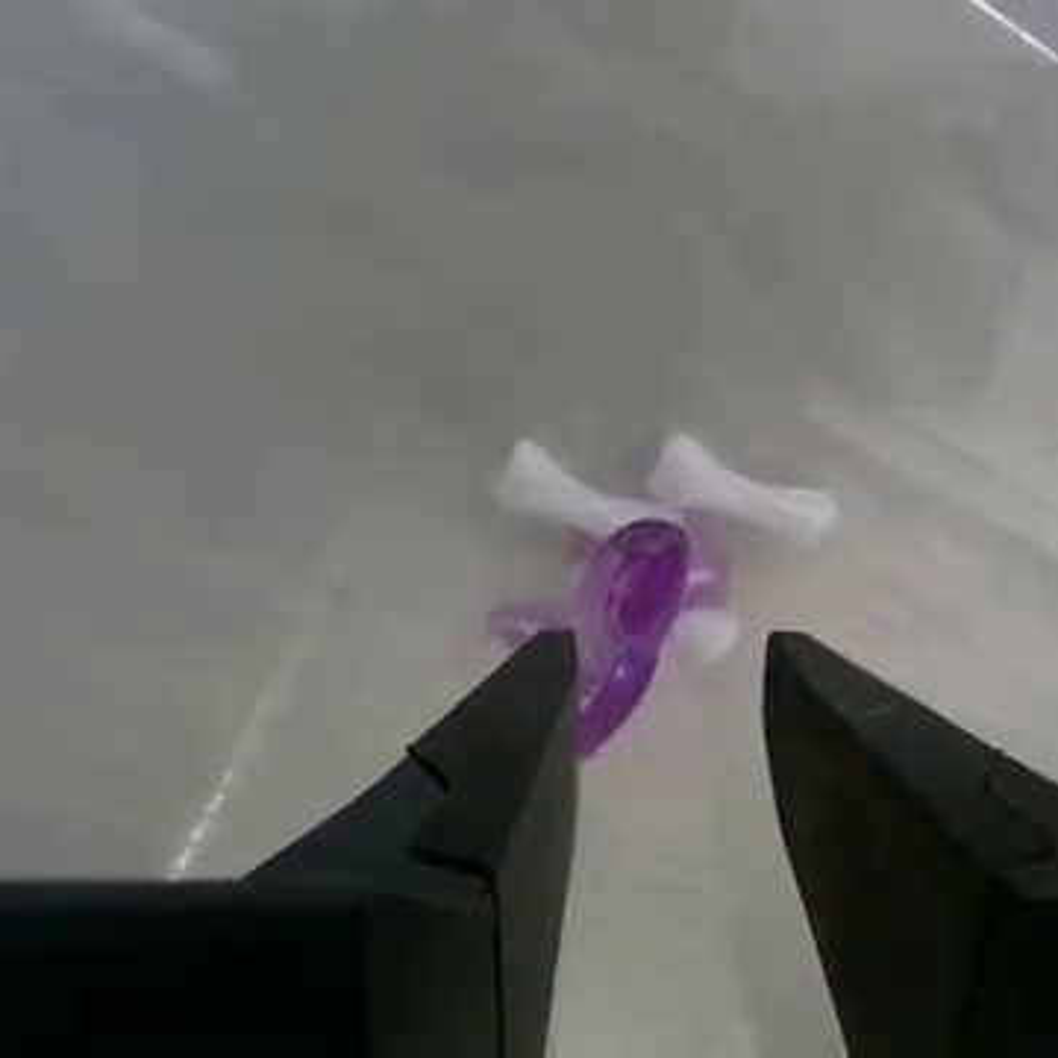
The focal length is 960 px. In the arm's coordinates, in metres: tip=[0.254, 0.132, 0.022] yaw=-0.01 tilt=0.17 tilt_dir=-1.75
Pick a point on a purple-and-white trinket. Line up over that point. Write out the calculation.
Purple-and-white trinket: pixel (639, 574)
Spot straight below the gripper: (688, 571)
Offset right in the picture ≈ -0.007 m
Offset up in the picture ≈ 0.000 m
Picture right, in the arm's axes = (cos(yaw), sin(yaw)) = (cos(-0.01), sin(-0.01)) = (1.000, -0.010)
Picture up, in the arm's axes = (-sin(yaw), cos(yaw)) = (0.010, 1.000)
Move = offset right × picture right + offset up × picture up = -0.007 × (1.000, -0.010) + 0.000 × (0.010, 1.000) = (-0.007, 0.000) m
Target = tip + move = (0.254, 0.132) + (-0.007, 0.000) = (0.247, 0.132) m
Distance to move = √((-0.007)² + 0.000²) = 0.007 m
Lined up already (within 0.02 m)? 0.007 < 0.02, so yes
